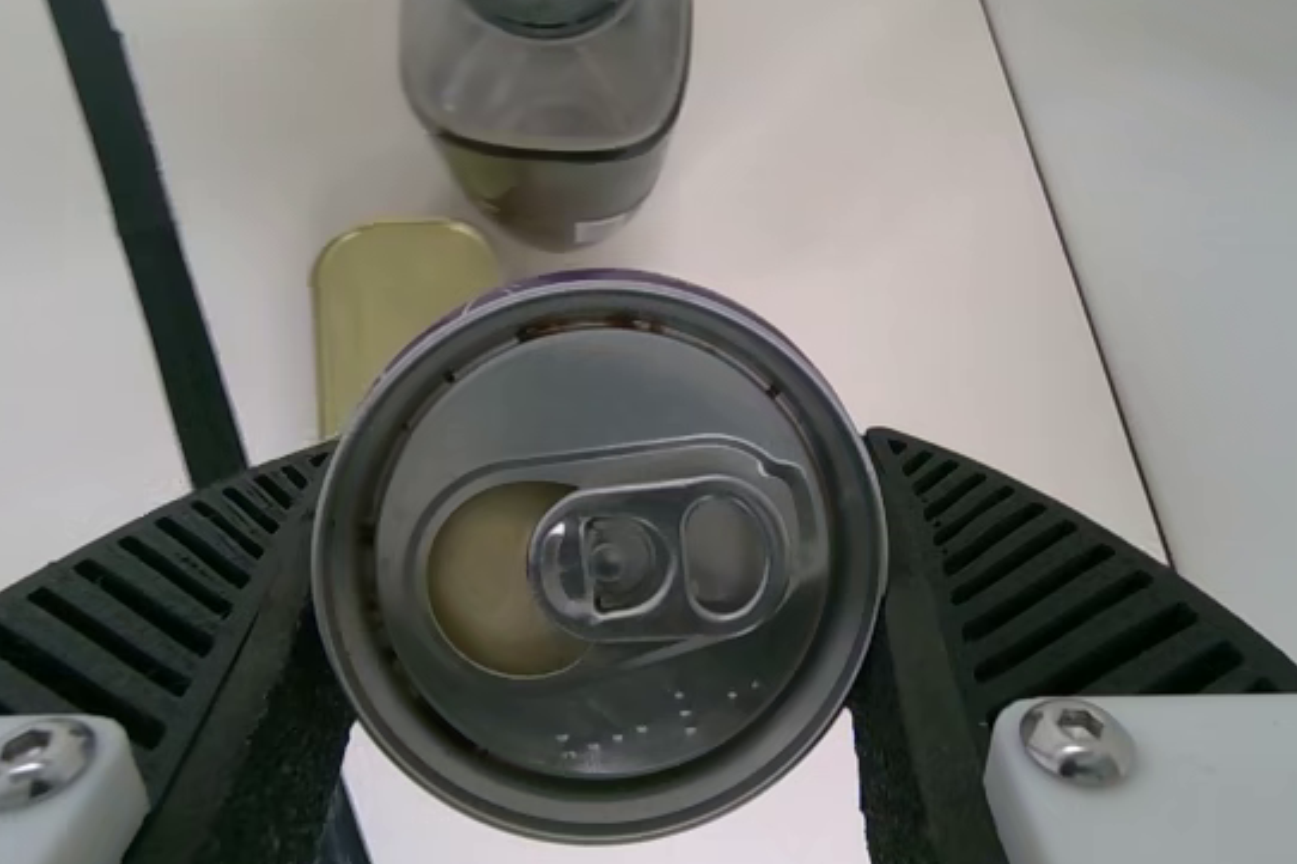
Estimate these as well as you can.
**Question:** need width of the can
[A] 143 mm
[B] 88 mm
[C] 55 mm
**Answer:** [C] 55 mm

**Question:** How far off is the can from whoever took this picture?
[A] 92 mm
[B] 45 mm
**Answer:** [A] 92 mm

